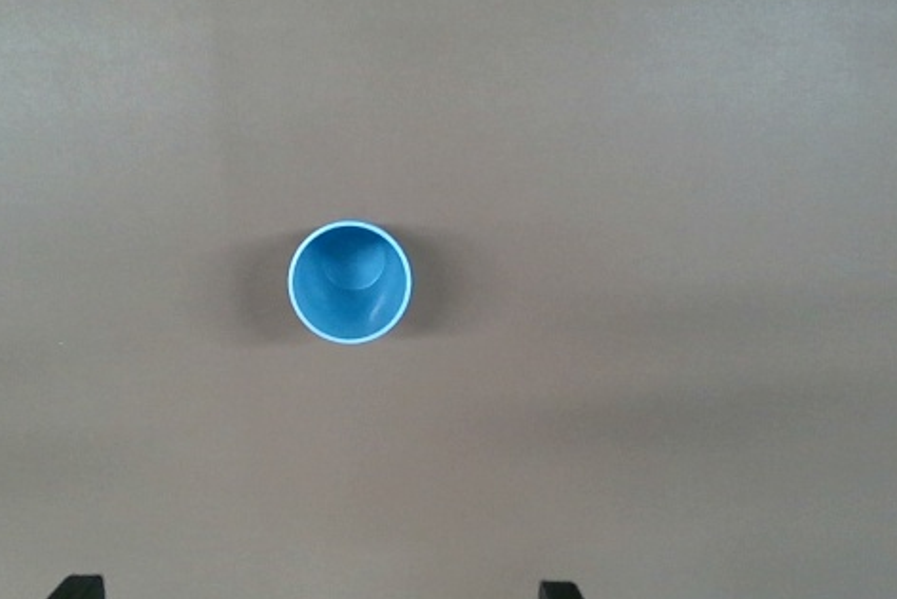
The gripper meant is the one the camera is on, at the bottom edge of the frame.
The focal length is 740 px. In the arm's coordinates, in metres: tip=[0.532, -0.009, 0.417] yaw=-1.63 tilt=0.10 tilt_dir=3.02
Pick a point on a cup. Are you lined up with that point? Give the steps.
Cup: at (352, 280)
Going straight down, the gripper lands at: (360, 294)
Offset right in the picture: about -0.006 m
Offset up in the picture: about 0.009 m
Picture right, in the arm's axes = (cos(yaw), sin(yaw)) = (cos(-1.63), sin(-1.63)) = (-0.059, -0.998)
Picture up, in the arm's axes = (-sin(yaw), cos(yaw)) = (0.998, -0.059)
Move = offset right * picture right + offset up * picture up = -0.006 * (-0.059, -0.998) + 0.009 * (0.998, -0.059) = (0.009, 0.005) m
Target = tip + move = (0.532, -0.009) + (0.009, 0.005) = (0.541, -0.004) m
Length of the move = sqrt(0.009^2 + 0.005^2) = 0.010 m
Lined up (within 0.02 m)? 0.010 < 0.02, so yes
